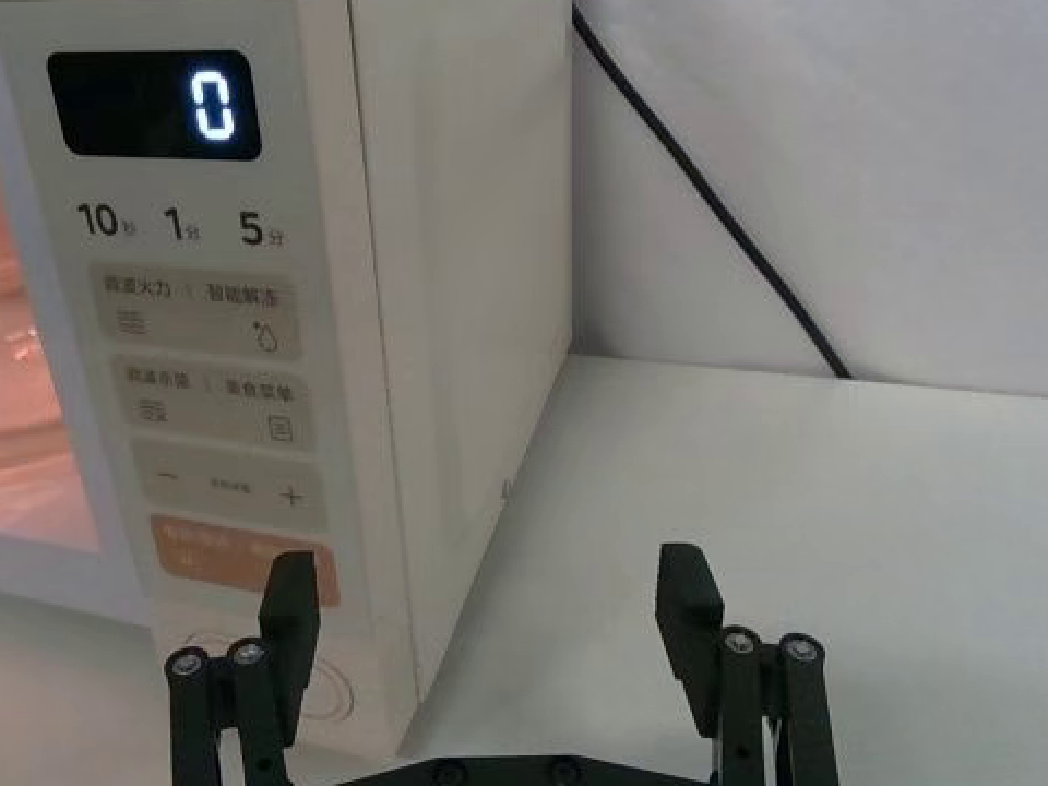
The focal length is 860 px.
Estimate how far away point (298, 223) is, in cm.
19.3
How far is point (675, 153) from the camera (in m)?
0.46
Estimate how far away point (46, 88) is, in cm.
19.8
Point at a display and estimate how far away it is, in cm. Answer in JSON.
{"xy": [129, 103], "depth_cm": 19.3}
